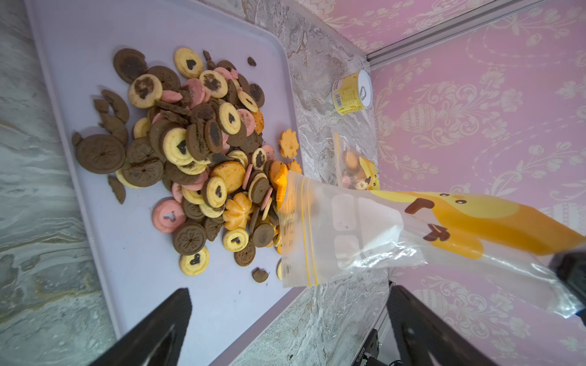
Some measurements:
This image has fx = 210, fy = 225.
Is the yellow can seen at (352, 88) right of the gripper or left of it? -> Right.
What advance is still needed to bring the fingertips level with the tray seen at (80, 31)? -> About 13.3 cm.
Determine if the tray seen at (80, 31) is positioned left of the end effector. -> Yes.
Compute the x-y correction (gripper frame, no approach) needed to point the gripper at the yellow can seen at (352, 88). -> 12.9 cm to the right and 5.5 cm up.
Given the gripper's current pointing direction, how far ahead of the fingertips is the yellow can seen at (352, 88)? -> About 39.5 cm.
